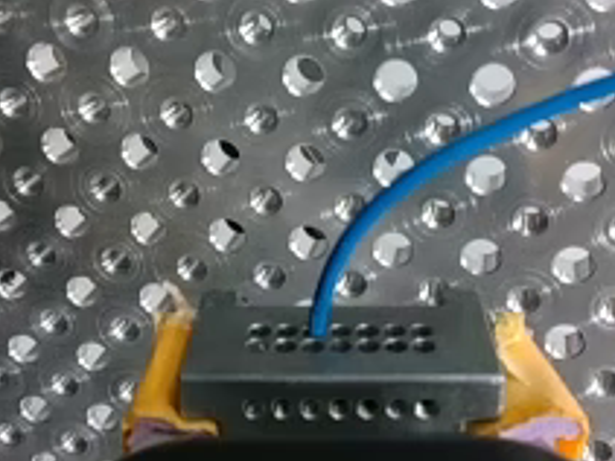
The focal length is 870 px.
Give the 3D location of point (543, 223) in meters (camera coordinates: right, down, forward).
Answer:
(0.052, -0.002, 0.191)

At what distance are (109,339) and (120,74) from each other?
0.073 m

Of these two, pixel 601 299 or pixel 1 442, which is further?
pixel 1 442

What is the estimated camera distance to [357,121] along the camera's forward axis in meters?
0.190

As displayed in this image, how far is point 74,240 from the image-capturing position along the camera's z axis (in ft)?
0.726

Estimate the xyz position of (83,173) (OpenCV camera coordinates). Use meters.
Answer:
(-0.054, -0.014, 0.212)

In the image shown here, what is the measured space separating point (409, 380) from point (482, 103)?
87 mm

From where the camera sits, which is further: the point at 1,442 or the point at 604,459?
the point at 1,442

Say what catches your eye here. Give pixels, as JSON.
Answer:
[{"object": "blue cable", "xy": [578, 100]}]

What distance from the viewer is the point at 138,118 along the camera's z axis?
0.202 m

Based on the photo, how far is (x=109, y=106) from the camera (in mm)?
203

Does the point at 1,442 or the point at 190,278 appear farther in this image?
the point at 1,442

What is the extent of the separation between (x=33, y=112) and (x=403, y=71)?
8.8 cm

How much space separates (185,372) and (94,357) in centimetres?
13.0

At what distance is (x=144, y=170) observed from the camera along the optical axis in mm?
208

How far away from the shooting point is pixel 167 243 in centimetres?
21.5

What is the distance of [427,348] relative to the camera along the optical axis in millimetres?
117

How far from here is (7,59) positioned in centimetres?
20.3
